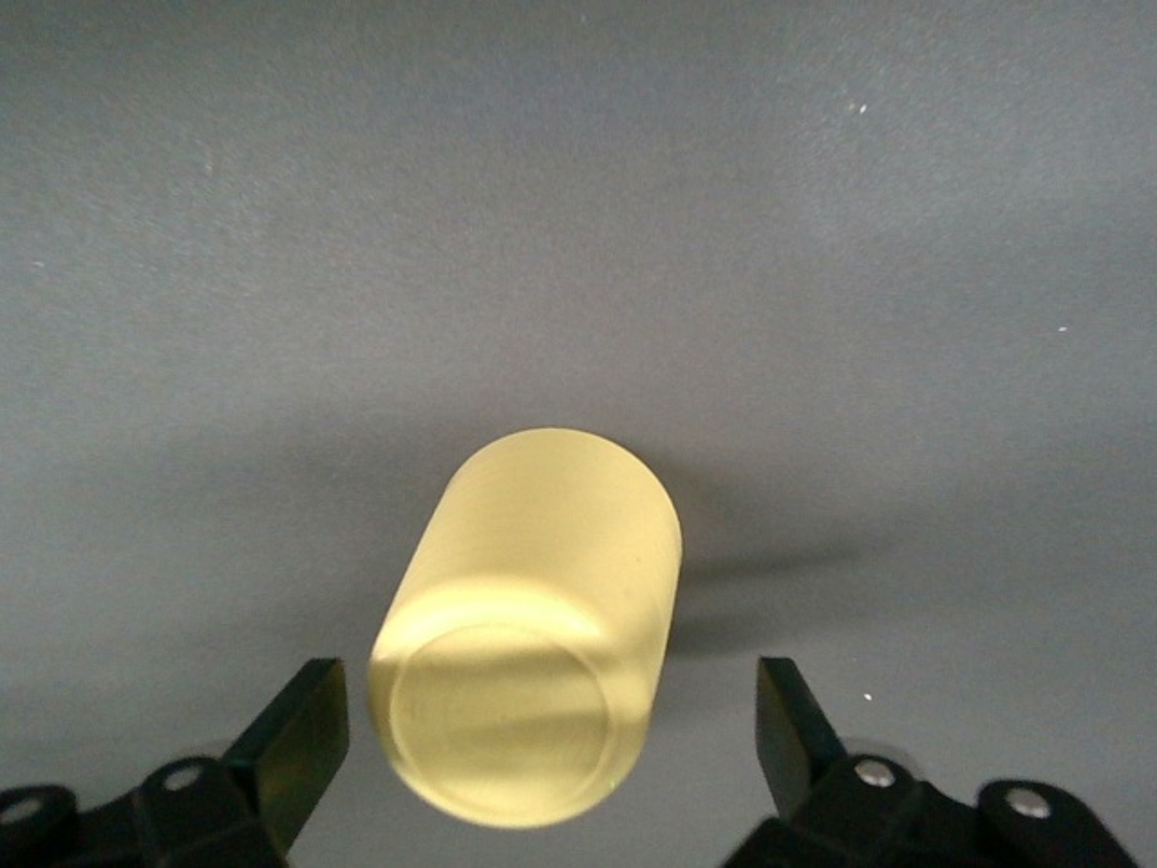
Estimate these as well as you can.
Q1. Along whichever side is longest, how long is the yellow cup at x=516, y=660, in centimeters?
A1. 10cm

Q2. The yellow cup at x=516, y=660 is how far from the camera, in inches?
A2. 5in

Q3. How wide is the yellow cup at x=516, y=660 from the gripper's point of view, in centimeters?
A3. 5cm

